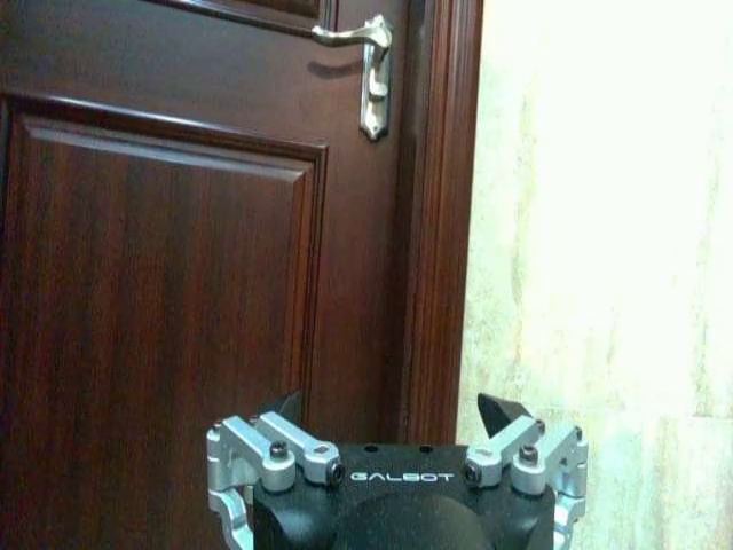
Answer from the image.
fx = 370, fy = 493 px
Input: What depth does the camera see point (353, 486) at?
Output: 0.128 m
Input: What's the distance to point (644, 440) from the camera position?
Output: 0.556 m
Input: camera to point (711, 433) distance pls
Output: 0.575 m
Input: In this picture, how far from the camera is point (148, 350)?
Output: 0.537 m
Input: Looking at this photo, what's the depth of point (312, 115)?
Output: 0.574 m
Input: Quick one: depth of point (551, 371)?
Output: 0.532 m
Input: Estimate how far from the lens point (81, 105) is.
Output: 0.519 m
